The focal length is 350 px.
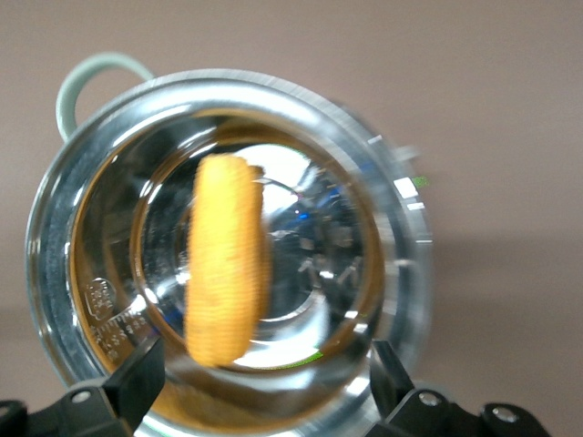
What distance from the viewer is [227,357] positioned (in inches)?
8.63

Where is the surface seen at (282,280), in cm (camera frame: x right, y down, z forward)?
(-0.9, 5.0, 29.2)

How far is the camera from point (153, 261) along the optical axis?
0.29 metres

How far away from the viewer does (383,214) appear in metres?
0.19

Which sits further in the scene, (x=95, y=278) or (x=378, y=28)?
(x=378, y=28)

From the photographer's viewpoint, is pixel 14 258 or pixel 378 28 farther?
pixel 14 258

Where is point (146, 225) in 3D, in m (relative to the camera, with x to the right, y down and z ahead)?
(-0.118, 0.004, 0.281)

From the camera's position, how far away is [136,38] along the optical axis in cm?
33.6

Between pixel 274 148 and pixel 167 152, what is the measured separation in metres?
0.08

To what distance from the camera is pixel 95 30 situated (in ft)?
1.12

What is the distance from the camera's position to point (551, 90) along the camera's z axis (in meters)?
0.29

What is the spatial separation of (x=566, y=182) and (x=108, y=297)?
0.37 meters

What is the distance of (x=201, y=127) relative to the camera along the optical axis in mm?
227

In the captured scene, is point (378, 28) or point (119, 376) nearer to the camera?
point (119, 376)

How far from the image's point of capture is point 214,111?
19.9cm

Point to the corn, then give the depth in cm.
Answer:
(225,272), 21.5 cm

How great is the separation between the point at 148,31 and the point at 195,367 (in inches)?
12.09

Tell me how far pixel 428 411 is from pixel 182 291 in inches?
9.39
